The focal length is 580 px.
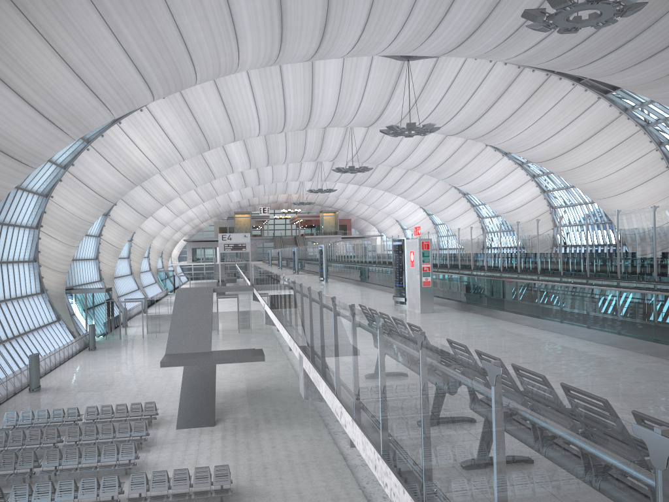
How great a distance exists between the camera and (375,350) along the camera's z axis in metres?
4.49

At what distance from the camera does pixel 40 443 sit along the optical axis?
19670 millimetres

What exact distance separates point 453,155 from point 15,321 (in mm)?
44731

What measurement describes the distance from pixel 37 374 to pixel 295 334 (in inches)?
949

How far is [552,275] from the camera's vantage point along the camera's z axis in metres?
12.8

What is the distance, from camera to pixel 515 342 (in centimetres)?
940

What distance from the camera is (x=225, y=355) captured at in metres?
20.8

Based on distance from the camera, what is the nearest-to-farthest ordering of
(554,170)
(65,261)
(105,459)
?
1. (105,459)
2. (65,261)
3. (554,170)

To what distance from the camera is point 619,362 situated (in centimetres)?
762

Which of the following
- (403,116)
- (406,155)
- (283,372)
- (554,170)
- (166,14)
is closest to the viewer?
(166,14)

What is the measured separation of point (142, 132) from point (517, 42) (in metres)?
24.0

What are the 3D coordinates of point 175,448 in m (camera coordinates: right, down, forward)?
(-5.40, 6.71, 19.67)

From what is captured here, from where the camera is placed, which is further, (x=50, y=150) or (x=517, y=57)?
(x=517, y=57)

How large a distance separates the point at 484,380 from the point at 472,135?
161ft

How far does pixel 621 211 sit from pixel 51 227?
37723mm

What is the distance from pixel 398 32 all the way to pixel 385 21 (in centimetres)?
153

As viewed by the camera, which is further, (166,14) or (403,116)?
(403,116)

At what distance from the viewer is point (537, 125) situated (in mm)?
45287

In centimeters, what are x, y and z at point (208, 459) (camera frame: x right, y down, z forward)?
(-405, 667, 1857)

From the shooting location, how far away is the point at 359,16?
82.7 feet

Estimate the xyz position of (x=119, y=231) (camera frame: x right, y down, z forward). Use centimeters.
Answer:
(-2186, -196, 5882)

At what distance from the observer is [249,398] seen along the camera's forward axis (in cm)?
2624
